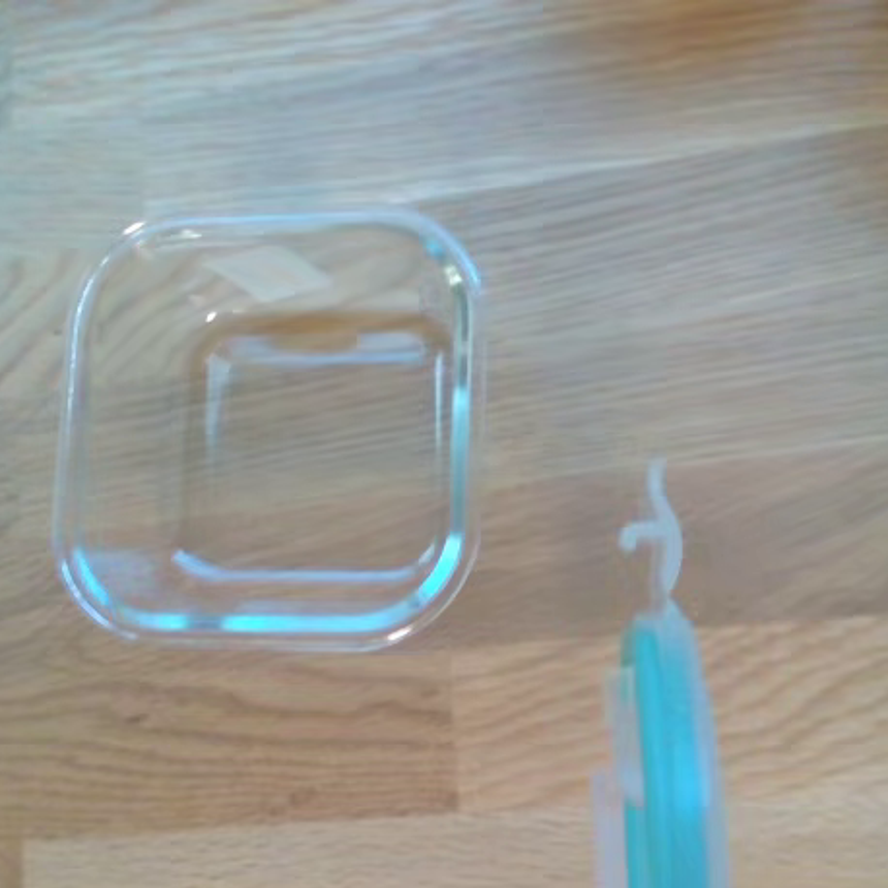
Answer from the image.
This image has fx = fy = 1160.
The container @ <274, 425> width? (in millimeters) I'd put it at 148 millimeters.
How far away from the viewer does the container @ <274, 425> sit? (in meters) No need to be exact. About 0.40 meters.
